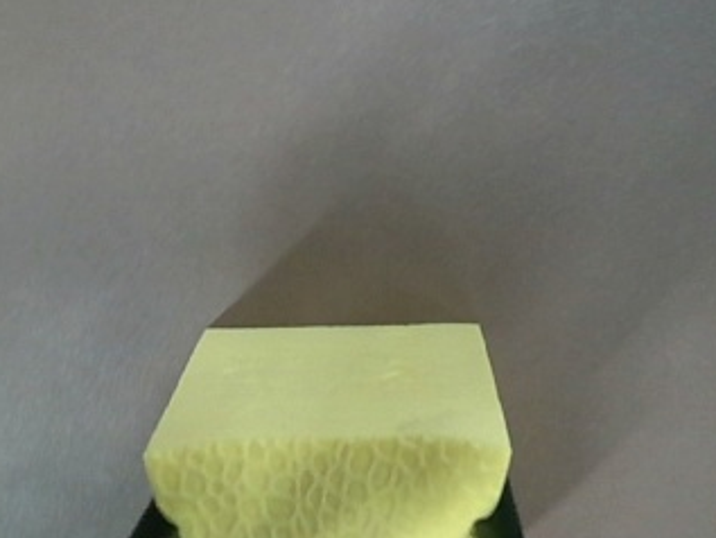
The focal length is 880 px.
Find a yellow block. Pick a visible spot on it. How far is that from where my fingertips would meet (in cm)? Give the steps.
Where the fingertips would meet: at (333, 516), depth ≈ 16.4 cm
Yellow block: at (328, 460), depth ≈ 13.4 cm
Ahead = object depth - fingertip depth = 13.4 - 16.4 = -3.0 cm
Right of the fingertips ≈ 0.1 cm
Down from the fingertips ≈ -1.9 cm
Straight-line distance = √(ahead² + right² + down²) = √((-3.0)² + 0.1² + (-1.9)²) = 3.6 cm
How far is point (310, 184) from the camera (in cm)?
19.0
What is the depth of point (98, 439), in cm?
19.9
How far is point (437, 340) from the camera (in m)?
0.178
